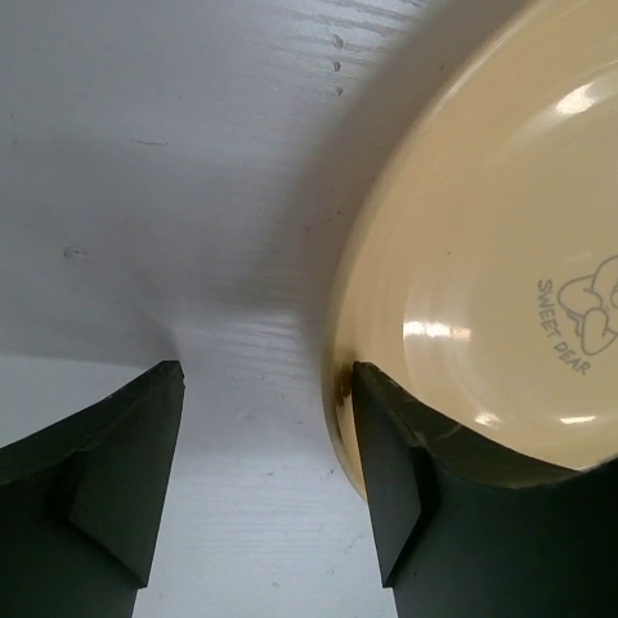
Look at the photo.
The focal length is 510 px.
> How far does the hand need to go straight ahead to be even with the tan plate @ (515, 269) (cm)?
Approximately 2.1 centimeters
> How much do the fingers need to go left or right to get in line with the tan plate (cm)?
Right: 7.4 centimeters
